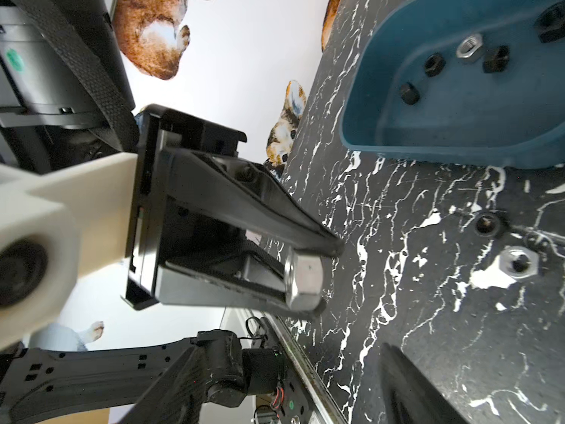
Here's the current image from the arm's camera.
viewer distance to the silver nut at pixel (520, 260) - 20.4 centimetres
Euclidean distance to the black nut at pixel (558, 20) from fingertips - 32.1 centimetres
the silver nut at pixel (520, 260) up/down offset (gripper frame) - Down by 3.4 centimetres
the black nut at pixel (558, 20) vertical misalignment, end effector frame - Up by 12.7 centimetres
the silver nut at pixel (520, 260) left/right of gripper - Right
